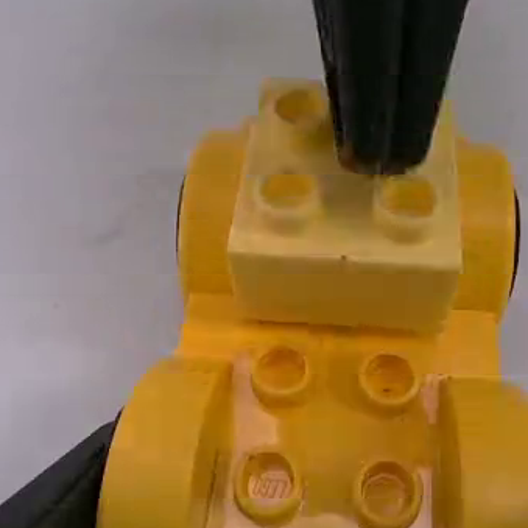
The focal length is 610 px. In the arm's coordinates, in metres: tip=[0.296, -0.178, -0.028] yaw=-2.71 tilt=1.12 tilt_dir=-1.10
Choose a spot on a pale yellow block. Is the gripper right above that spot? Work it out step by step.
Pale yellow block: pixel (343, 285)
Going straight down, the gripper lands at: (324, 451)
Gap right in the picture ≈ 0.003 m
Gap up in the picture ≈ 0.017 m
Picture right, in the arm's axes = (cos(yaw), sin(yaw)) = (cos(-2.71), sin(-2.71)) = (-0.908, -0.418)
Picture up, in the arm's axes = (-sin(yaw), cos(yaw)) = (0.418, -0.908)
Move = gap right × picture right + gap up × picture up = 0.003 × (-0.908, -0.418) + 0.017 × (0.418, -0.908) = (0.004, -0.017) m
New position = tip + move = (0.296, -0.178) + (0.004, -0.017) = (0.300, -0.195) m
Distance to move = √(0.004² + (-0.017)²) = 0.017 m
Lined up (within 0.02 m)? 0.017 < 0.02, so yes
